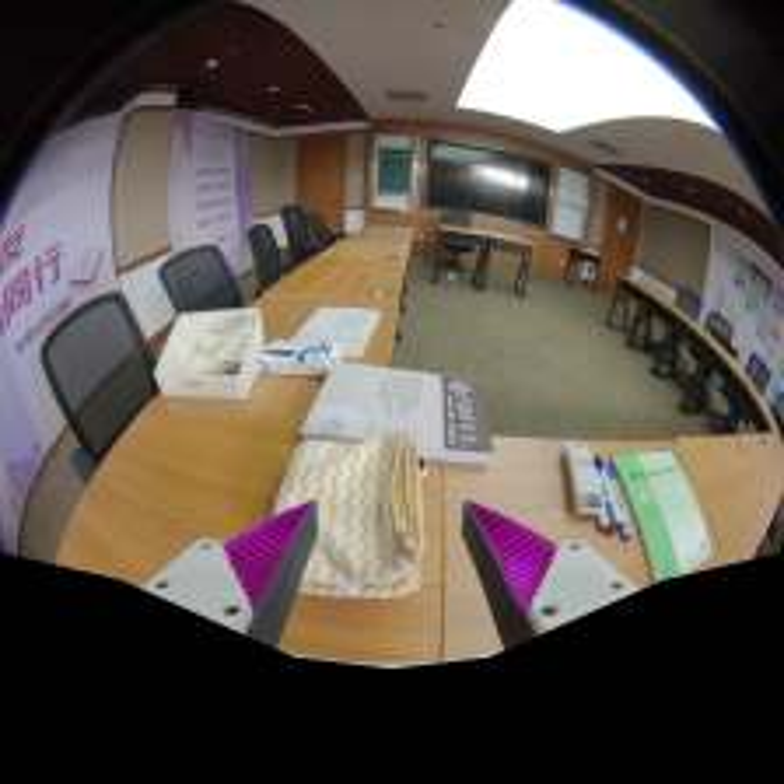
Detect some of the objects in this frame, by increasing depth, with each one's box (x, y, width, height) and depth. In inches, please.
- yellow striped cloth: [273, 434, 151, 164], 12.1 in
- thick white book: [301, 364, 193, 98], 18.9 in
- white box: [154, 308, 112, 91], 19.4 in
- thick white book: [294, 308, 88, 49], 30.4 in
- black mesh chair: [158, 245, 84, 70], 45.7 in
- black mesh chair: [248, 224, 36, 74], 64.6 in
- black mesh chair: [280, 203, 42, 67], 87.4 in
- purple white banner: [168, 112, 84, 164], 96.4 in
- black mesh chair: [308, 210, 38, 38], 110.1 in
- black mesh chair: [441, 210, 35, 63], 162.0 in
- wooden door: [298, 133, 48, 98], 164.8 in
- black television screen: [427, 140, 123, 88], 167.3 in
- wooden door: [598, 186, 42, 104], 172.7 in

